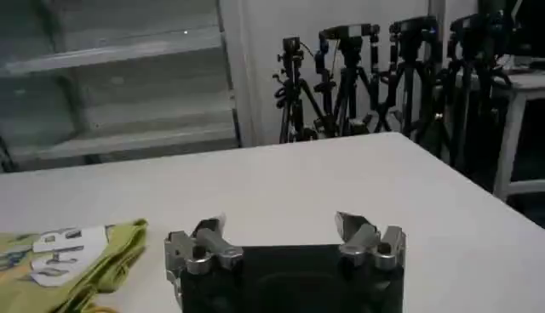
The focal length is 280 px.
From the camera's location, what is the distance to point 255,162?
25.09 inches

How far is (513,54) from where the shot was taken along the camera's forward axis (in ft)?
4.499

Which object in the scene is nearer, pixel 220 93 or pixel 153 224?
pixel 153 224

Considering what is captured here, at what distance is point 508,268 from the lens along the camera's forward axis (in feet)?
0.915

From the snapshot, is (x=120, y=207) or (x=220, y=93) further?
(x=220, y=93)

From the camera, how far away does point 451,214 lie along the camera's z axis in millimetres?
372

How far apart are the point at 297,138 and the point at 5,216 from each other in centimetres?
92.8

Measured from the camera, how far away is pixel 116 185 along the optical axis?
605mm

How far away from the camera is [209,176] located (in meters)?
0.594

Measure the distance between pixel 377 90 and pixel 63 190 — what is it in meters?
1.267

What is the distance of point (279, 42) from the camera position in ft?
5.168

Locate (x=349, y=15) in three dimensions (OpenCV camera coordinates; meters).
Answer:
(0.407, -0.809, 1.550)

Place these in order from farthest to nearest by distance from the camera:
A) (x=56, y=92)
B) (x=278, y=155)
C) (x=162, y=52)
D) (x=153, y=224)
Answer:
1. (x=56, y=92)
2. (x=162, y=52)
3. (x=278, y=155)
4. (x=153, y=224)

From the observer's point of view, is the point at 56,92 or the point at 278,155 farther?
the point at 56,92

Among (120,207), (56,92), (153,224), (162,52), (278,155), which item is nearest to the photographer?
(153,224)

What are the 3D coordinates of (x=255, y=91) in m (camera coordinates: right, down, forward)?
(-0.116, -0.408, 1.634)

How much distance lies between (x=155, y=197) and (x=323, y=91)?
2.951 ft

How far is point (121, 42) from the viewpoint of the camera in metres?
1.424

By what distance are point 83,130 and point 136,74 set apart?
0.433 meters

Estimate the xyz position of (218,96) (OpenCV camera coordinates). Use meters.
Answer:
(-0.305, -0.347, 1.495)

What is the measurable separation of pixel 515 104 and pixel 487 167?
1.061 ft

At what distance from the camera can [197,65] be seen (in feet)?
4.729

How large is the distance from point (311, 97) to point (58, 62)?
1.028 m
